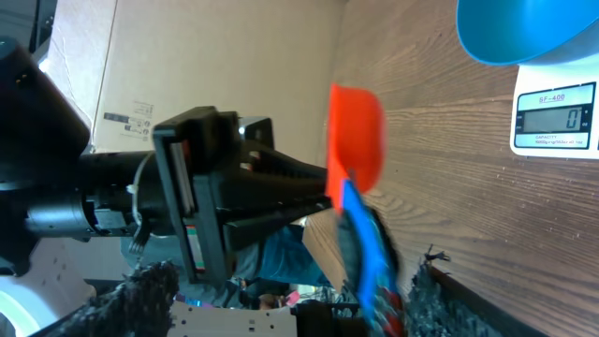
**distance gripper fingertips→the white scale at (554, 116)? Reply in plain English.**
roughly 312 mm

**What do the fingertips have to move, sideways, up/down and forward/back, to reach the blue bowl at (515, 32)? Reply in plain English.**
You'd move 210 mm right, 69 mm up and 250 mm forward.

